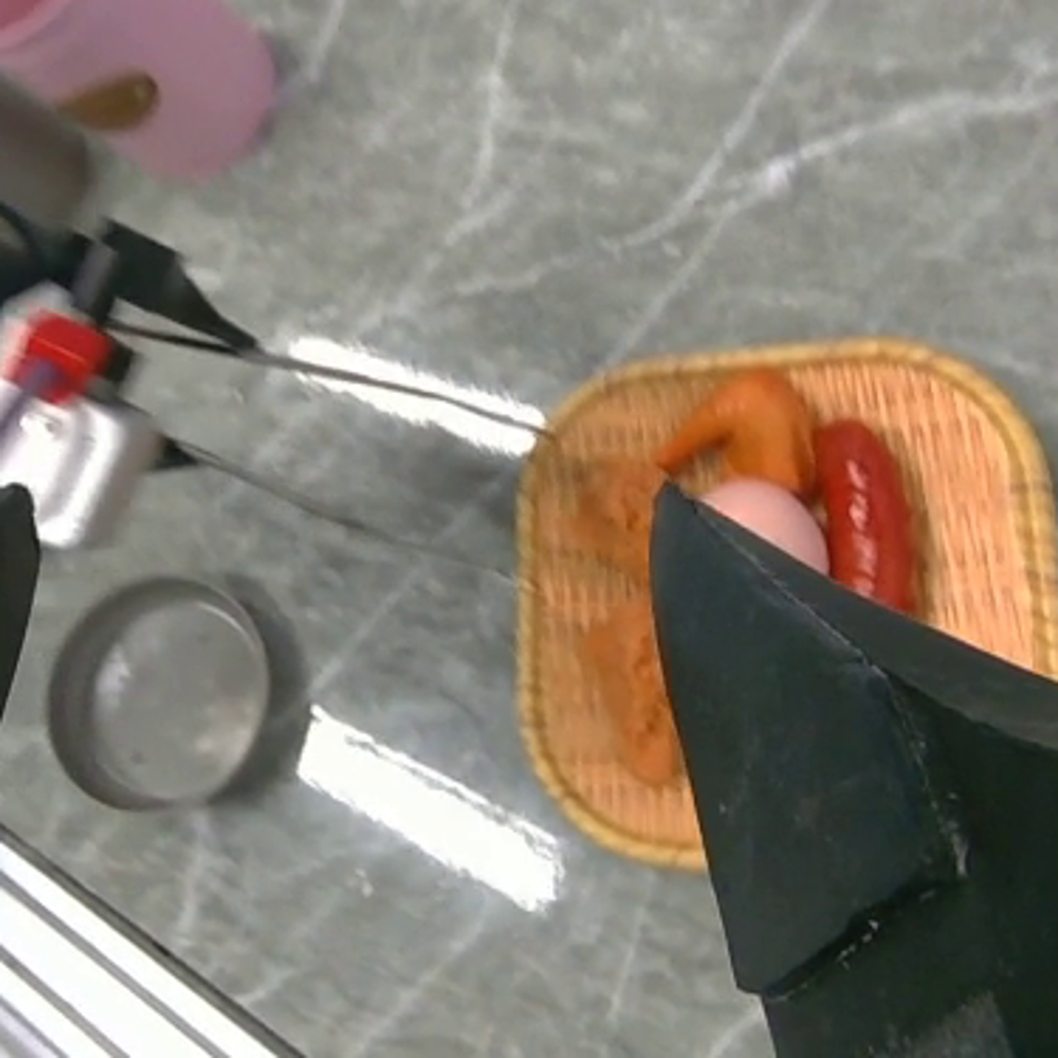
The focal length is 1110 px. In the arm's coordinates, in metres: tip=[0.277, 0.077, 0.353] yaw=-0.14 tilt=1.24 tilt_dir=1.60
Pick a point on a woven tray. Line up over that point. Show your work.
Woven tray: at (977, 576)
Where the gripper would land: (752, 669)
Offset right in the picture ≈ 0.085 m
Offset up in the picture ≈ 0.029 m
Picture right, in the arm's axes = (cos(yaw), sin(yaw)) = (cos(-0.14), sin(-0.14)) = (0.990, -0.140)
Picture up, in the arm's axes = (-sin(yaw), cos(yaw)) = (0.140, 0.990)
Move = offset right · picture right + offset up · picture up = 0.085 · (0.990, -0.140) + 0.029 · (0.140, 0.990) = (0.088, 0.017) m
Goal = tip + move = (0.277, 0.077) + (0.088, 0.017) = (0.365, 0.094) m
Distance to move = √(0.088² + 0.017²) = 0.090 m
Lined up already (within 0.02 m)? 0.090 ≥ 0.02, so no
